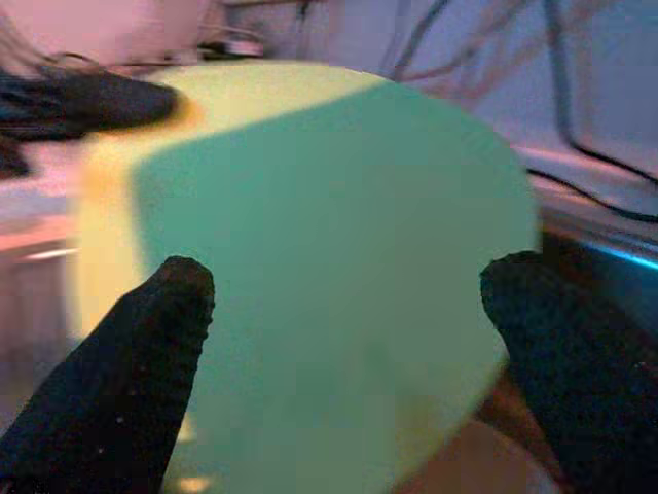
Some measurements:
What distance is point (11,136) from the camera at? about 19.9 centimetres
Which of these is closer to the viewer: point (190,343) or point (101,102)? point (190,343)
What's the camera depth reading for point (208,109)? about 24.7 centimetres
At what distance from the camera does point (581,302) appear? about 7.5 centimetres
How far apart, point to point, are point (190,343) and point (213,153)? about 17.7 centimetres
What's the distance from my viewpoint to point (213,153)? about 24.1 centimetres
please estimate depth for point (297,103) about 25.9 centimetres
